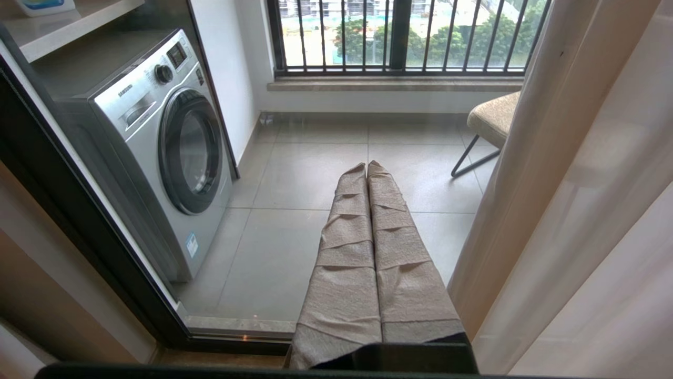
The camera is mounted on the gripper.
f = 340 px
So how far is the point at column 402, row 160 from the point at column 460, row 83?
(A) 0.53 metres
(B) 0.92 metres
A
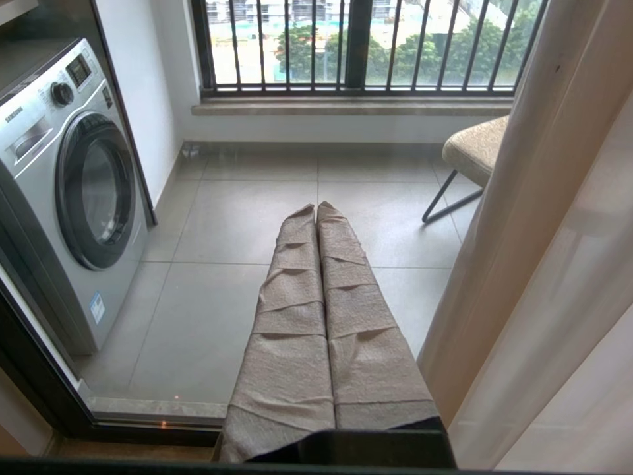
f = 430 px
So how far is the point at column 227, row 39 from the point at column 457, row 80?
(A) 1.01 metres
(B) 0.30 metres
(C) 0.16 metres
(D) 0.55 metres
A
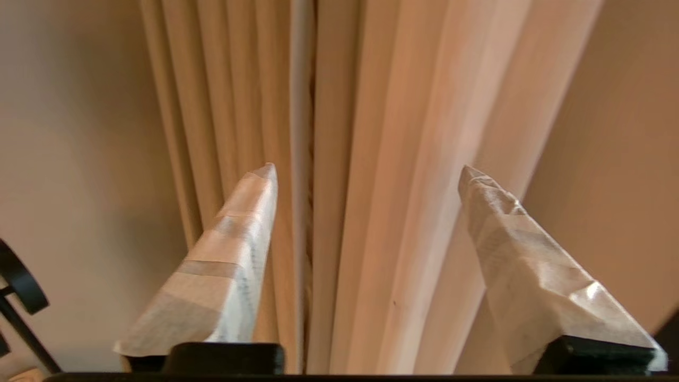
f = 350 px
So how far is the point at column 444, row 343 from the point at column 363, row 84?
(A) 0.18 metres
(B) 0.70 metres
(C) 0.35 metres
C
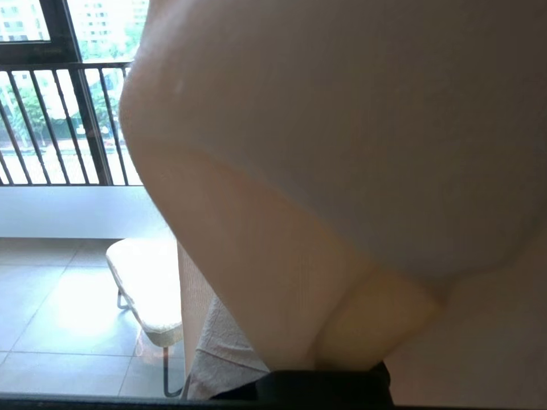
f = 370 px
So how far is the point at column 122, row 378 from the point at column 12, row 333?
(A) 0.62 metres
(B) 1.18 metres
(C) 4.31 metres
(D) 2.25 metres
A
